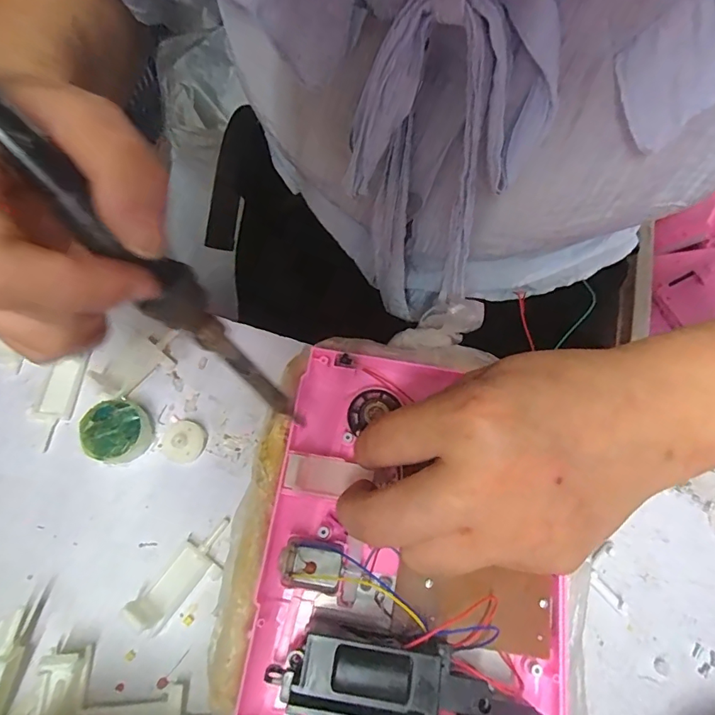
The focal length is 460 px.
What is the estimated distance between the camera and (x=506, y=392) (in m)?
0.161

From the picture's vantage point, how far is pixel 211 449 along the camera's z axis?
25.7cm

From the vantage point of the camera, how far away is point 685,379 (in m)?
0.171

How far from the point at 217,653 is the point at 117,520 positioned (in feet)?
0.297

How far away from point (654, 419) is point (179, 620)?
0.756ft

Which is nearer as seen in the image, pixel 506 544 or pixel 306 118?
pixel 506 544

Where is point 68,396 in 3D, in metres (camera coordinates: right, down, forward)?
(-0.164, 0.022, 0.259)

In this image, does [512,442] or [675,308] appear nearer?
[512,442]

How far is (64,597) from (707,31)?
36.1cm

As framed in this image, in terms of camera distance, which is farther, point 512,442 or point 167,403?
point 167,403

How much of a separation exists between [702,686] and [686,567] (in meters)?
0.054

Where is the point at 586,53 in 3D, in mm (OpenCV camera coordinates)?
(88, -117, 176)

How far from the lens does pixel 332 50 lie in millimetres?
195

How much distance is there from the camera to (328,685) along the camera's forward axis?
161 millimetres

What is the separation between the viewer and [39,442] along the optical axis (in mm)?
252

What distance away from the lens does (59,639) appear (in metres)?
0.218

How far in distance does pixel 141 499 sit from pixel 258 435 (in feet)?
0.230

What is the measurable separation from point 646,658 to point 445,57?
303mm

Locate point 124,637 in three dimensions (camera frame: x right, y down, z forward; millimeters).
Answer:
(-112, 135, 221)

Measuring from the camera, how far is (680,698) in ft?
0.732

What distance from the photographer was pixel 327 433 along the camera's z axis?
23.2 cm

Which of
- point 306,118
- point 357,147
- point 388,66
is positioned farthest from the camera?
point 306,118

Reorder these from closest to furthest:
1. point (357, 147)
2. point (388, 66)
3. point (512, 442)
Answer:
point (512, 442) → point (388, 66) → point (357, 147)
